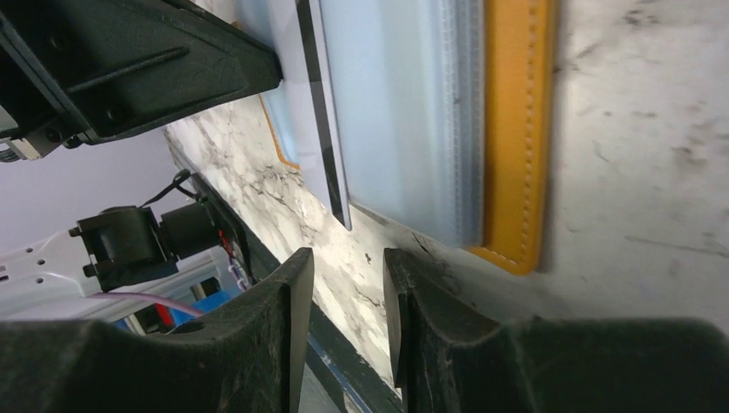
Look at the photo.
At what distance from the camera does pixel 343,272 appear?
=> 20.8 centimeters
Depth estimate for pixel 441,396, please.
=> 5.9 centimeters
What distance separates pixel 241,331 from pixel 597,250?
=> 7.5 centimeters
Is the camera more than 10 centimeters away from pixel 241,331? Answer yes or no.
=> No
